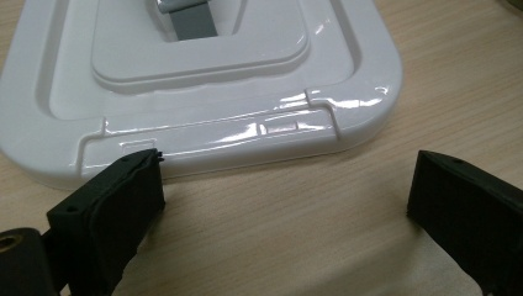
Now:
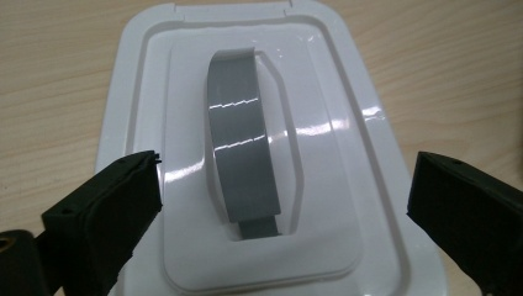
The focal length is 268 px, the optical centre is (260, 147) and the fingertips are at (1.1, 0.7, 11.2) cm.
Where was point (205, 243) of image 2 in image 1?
[138, 44]
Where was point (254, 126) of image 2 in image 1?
out of view
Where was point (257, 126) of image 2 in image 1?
out of view
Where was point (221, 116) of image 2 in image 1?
out of view
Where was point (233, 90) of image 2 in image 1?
out of view
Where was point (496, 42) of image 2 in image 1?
out of view
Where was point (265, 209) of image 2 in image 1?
out of view
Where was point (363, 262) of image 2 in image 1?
[310, 60]
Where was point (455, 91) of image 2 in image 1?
out of view
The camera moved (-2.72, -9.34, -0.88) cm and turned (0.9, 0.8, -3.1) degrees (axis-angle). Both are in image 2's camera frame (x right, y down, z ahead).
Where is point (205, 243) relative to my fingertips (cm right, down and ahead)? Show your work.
Same point in image 1: (138, 44)
Lens distortion: small
With the camera's turn undone = (138, 44) rotated by (-0.9, -0.8, 3.1) degrees = (140, 42)
Parallax in y = 42 - 243 = -201 px
Pixels from centre = 42 - 147 = -105 px
Depth = (focal length * move down - pixels from centre * move ahead) / parallax = (268 * (-9.34) - (-105) * (-0.88)) / (-201) = (-2503.12 - 92.4) / (-201) = -2595.52 / (-201) = 12.9 cm
Right of the camera = (x - centre x) * depth / focal length = (205 - 260) * 12.9 / 268 = -2.6 cm
Down from the camera = (y - centre y) * depth / focal length = (243 - 147) * 12.9 / 268 = 4.6 cm
Offset = (right, down, depth) - fingertips = (-2.6, 4.6, 12.9) - (1.1, 0.7, 11.2) = (-3.7, 3.9, 1.7) cm
Is that point where the fingertips would close? no
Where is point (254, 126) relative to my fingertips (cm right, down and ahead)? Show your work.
Same point in image 1: out of view, so can't triangulate
Depth by eye: about 11.8 cm
Right of the camera = (x - centre x) * depth / focal length = (254 - 260) * 11.8 / 268 = -0.3 cm
Down from the camera = (y - centre y) * depth / focal length = (126 - 147) * 11.8 / 268 = -0.9 cm
Offset = (right, down, depth) - fingertips = (-0.3, -0.9, 11.8) - (1.1, 0.7, 11.2) = (-1.4, -1.6, 0.6) cm
Is that point where the fingertips would close? maybe
